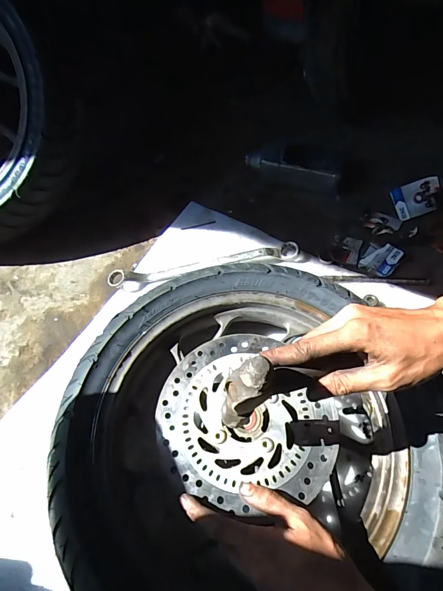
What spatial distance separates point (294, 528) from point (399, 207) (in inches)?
24.13

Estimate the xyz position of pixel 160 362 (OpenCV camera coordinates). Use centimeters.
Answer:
(-9.3, 10.2, 52.6)

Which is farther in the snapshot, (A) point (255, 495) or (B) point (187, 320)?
(B) point (187, 320)

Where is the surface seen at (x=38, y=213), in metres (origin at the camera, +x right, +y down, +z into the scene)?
(-0.343, -0.153, 0.649)

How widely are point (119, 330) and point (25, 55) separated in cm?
48.8

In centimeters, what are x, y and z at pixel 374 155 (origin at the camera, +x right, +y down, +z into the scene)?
(35.4, -32.5, 80.1)

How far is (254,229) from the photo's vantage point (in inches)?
27.39

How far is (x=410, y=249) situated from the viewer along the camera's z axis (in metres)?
0.66

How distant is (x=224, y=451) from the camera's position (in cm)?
39.4

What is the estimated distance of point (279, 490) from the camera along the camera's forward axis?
0.37 meters

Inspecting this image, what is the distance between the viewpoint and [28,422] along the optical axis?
0.53m

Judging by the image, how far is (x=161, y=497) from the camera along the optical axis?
426mm

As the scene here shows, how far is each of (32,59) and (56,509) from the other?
668 mm

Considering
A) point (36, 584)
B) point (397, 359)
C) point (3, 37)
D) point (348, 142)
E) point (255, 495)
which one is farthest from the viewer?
point (348, 142)

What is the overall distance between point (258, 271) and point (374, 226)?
30.7cm

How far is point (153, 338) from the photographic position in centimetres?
50.3

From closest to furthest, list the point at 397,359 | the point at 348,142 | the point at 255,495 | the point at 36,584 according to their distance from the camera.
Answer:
1. the point at 397,359
2. the point at 255,495
3. the point at 36,584
4. the point at 348,142

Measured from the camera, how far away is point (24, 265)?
2.270 ft

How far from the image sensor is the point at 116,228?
0.74 meters

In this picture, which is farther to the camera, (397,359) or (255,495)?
(255,495)

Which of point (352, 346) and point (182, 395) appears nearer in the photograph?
point (352, 346)

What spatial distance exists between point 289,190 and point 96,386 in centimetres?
55.2

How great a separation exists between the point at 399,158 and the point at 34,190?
0.79m
